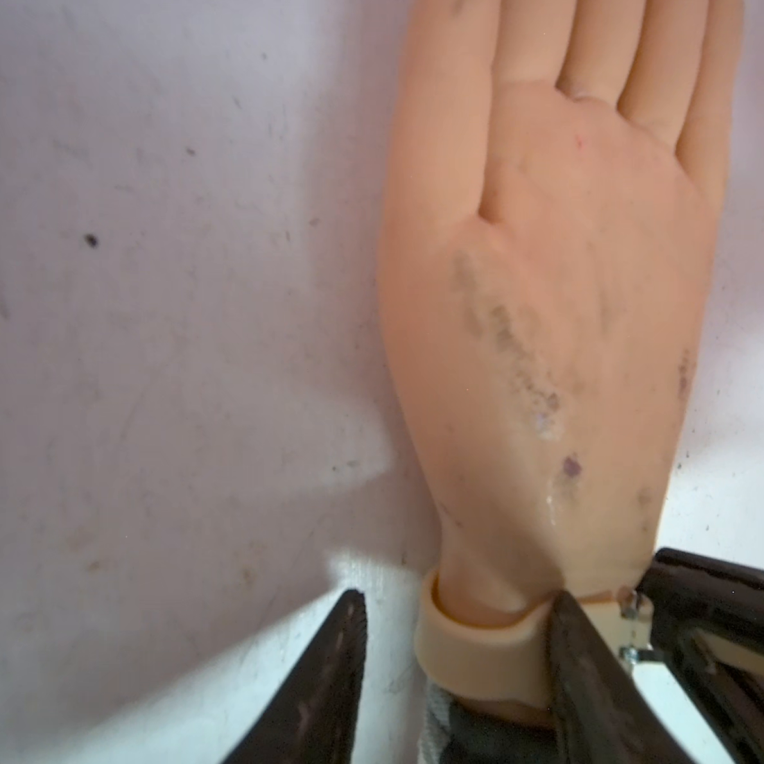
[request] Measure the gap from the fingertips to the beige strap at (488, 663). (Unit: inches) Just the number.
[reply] 0.5
